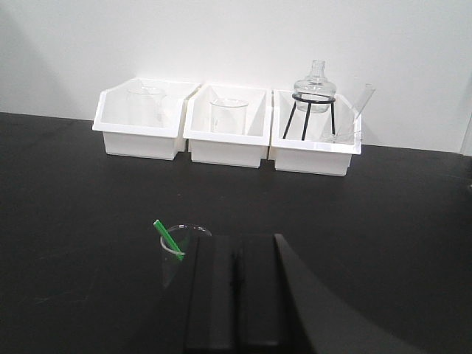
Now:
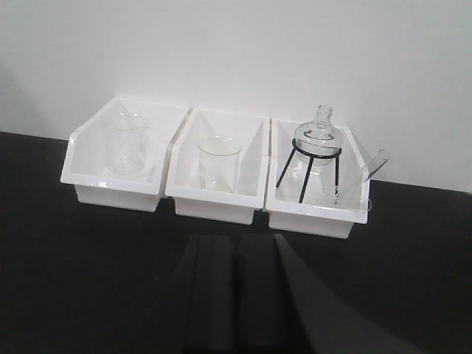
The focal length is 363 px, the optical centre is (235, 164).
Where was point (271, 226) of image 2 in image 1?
[276, 168]
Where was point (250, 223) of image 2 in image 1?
[258, 166]
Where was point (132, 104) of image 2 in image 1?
[150, 82]
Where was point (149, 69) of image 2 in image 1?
[165, 50]
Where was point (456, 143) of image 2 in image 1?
[440, 105]
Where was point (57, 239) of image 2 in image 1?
[90, 173]
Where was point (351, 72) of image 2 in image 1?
[340, 43]
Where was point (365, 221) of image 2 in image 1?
[359, 152]
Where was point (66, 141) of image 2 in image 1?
[91, 121]
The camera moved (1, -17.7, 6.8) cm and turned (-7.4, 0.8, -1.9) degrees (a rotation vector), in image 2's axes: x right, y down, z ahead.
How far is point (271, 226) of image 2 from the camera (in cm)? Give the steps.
Same point in image 1: (276, 168)
Lens distortion: small
With the camera's turn undone = (276, 168) rotated by (7.4, -0.8, 1.9) degrees = (272, 122)
Parallax in y = 122 − 226 = -104 px
Pixels from centre = 122 − 164 = -42 px
Depth = (focal length × move down − pixels from centre × move ahead) ÷ parallax = (363 × (-17.7) − (-42) × 6.8) ÷ (-104) = (-6425.1 − (-285.6)) ÷ (-104) = -6139.5 ÷ (-104) = 59.0 cm
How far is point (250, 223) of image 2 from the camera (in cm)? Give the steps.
Same point in image 1: (258, 166)
Lens distortion: small
With the camera's turn undone = (258, 166) rotated by (7.4, -0.8, 1.9) degrees = (254, 120)
Parallax in y = 120 − 223 = -103 px
Pixels from centre = 120 − 164 = -44 px
Depth = (focal length × move down − pixels from centre × move ahead) ÷ parallax = (363 × (-17.7) − (-44) × 6.8) ÷ (-103) = (-6425.1 − (-299.2)) ÷ (-103) = -6125.9 ÷ (-103) = 59.5 cm
